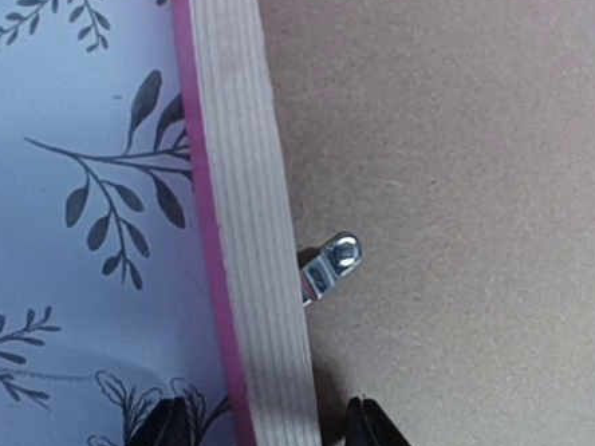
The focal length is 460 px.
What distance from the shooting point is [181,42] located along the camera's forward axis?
0.302 ft

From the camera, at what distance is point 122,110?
9.2 cm

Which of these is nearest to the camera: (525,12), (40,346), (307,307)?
(40,346)

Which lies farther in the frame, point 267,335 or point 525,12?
point 525,12

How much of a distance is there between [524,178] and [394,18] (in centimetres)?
6.5

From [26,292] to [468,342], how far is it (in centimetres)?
11.7

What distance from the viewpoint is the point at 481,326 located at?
0.128 meters

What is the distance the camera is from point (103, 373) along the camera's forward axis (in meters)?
0.091

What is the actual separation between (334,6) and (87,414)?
0.381 feet

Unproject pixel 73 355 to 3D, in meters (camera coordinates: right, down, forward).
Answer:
(-0.048, 0.030, 0.089)

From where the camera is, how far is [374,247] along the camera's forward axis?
0.372 feet

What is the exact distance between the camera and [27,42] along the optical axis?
3.24 inches

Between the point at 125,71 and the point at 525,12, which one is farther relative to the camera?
the point at 525,12

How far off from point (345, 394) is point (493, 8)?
0.410 ft

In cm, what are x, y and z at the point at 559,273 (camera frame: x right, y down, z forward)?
(9.1, 1.9, 14.1)

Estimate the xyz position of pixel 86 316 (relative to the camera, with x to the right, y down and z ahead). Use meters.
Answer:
(-0.045, 0.021, 0.090)

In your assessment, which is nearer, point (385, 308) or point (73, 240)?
point (73, 240)

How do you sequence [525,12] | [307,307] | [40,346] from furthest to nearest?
[525,12]
[307,307]
[40,346]

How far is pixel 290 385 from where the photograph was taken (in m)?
0.097

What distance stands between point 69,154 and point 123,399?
0.183ft

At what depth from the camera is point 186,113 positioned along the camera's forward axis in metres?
0.094

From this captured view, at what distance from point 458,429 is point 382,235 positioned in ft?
0.225

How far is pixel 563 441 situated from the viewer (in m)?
0.150
